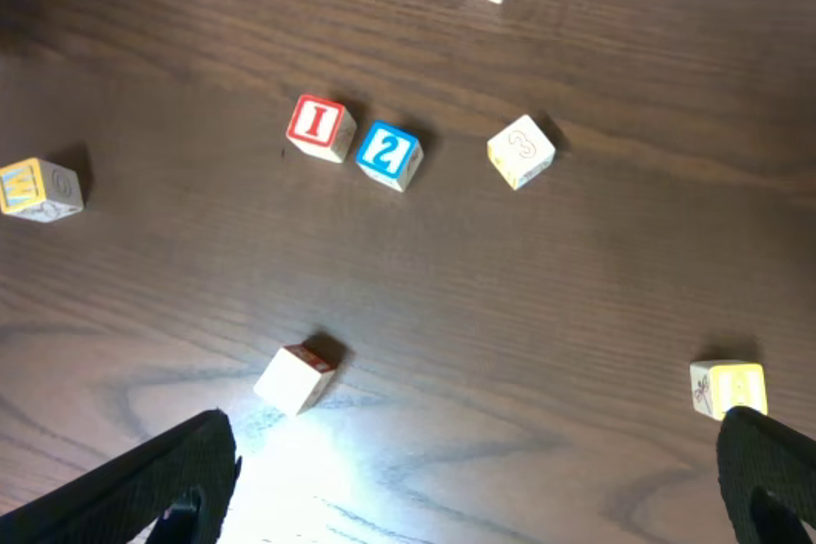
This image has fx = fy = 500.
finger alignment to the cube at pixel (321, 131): left 3.6 inches, up 0.7 inches
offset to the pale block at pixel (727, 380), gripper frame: right 5.7 inches, down 4.1 inches, forward 6.2 inches
